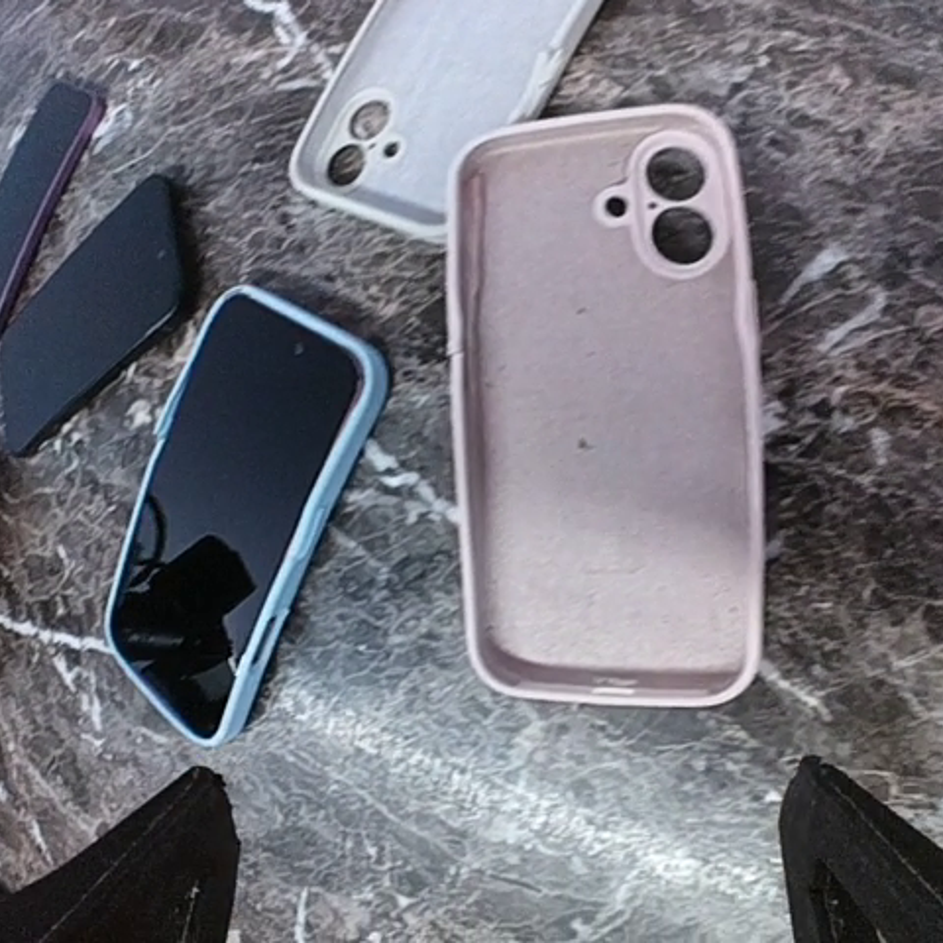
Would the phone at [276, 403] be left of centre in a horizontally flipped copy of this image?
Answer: No
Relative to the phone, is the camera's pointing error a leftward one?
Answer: No
